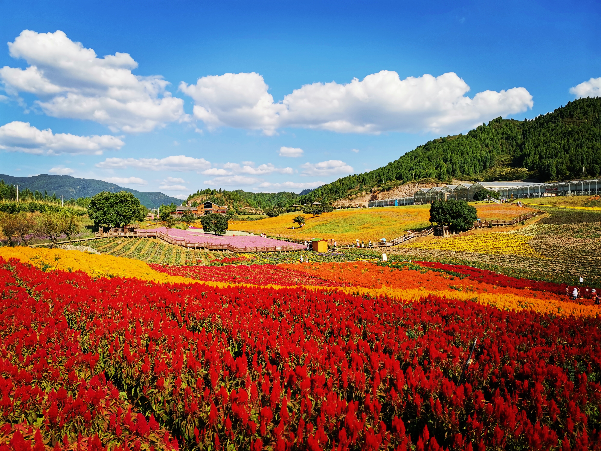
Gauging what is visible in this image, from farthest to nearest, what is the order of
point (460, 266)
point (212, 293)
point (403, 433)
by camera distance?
point (460, 266)
point (212, 293)
point (403, 433)

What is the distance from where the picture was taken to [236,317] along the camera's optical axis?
291 inches

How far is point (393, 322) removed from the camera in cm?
800

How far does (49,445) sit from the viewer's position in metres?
3.79

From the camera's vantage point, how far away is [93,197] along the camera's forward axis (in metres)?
71.8

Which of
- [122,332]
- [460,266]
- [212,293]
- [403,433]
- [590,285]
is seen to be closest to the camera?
[403,433]

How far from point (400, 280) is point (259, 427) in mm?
17077

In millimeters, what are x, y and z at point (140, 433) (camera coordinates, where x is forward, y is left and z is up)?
(3705, 1936, -2517)

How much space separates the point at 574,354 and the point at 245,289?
9216 mm

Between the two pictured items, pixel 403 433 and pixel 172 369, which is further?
pixel 172 369

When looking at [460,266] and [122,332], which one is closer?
[122,332]

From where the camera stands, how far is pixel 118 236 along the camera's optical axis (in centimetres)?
5197

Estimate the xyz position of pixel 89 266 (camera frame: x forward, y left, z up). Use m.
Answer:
(15.20, 10.46, -2.01)

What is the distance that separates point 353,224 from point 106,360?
240 ft

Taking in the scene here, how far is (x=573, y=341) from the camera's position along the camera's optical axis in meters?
6.66

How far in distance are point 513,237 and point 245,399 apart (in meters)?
51.7

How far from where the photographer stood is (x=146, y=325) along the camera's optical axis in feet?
22.6

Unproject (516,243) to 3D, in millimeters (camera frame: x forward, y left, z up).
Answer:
(41562, -29259, -2415)

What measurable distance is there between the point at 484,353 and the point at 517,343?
49.4 inches

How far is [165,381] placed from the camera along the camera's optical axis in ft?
15.1

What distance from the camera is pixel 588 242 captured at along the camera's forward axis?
3781 centimetres

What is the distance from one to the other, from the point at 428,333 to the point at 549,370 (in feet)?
7.12

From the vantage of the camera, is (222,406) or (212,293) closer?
(222,406)
